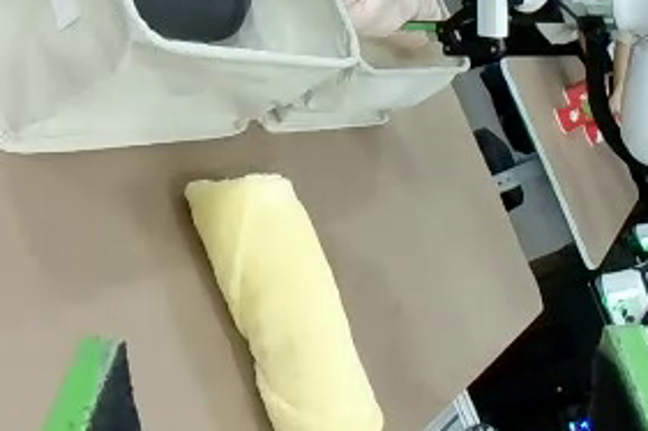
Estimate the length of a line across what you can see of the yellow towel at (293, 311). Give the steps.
True size ≈ 7.3 cm
Endpoints: (243, 331), (338, 294)
Apparent size = √((338 − 243)² + (331 − 294)²) = 102 px
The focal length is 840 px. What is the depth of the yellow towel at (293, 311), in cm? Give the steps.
Depth = focal length × true size / apparent size = 840 × 7.3 / 102 = 60.1 cm
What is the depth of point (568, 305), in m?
2.066
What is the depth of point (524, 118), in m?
2.021
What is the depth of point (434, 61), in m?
0.976
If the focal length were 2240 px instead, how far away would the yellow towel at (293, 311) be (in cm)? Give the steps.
Depth = focal length × true size / apparent size = 2240 × 7.3 / 102 = 160.3 cm
